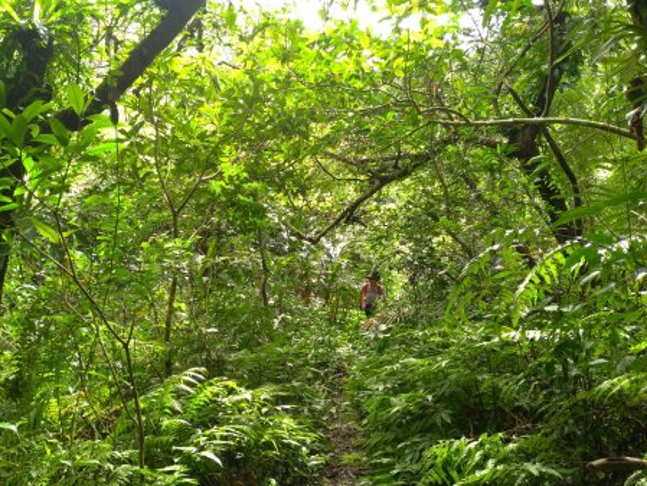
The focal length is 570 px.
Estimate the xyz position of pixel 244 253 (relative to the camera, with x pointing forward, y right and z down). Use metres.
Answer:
(7.00, -0.99, 0.13)

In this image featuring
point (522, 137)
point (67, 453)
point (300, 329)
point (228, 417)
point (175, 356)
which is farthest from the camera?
point (300, 329)

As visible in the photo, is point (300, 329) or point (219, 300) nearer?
point (219, 300)

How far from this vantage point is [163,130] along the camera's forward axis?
515 cm

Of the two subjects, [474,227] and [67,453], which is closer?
[67,453]

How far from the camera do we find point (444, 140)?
278 inches

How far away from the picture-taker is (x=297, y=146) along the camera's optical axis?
19.2 feet

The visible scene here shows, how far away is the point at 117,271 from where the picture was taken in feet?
10.4

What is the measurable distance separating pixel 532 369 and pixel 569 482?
1.16m

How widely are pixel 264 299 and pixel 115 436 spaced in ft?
13.0

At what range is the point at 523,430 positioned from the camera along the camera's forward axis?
415 centimetres

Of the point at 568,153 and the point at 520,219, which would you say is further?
the point at 520,219

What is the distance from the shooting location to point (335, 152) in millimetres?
8974

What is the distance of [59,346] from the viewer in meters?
3.92

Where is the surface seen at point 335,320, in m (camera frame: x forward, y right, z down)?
(12.75, 0.25, 1.75)

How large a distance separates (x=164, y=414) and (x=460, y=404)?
2.40m

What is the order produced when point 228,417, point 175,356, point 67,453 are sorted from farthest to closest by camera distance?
point 175,356 > point 228,417 > point 67,453

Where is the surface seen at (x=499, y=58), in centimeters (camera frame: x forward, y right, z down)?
(603, 182, -192)

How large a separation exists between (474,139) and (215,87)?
354 centimetres

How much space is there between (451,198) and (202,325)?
14.1ft

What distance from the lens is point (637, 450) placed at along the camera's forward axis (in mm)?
3391

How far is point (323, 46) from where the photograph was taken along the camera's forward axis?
504 cm

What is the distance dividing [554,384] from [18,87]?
4183 millimetres
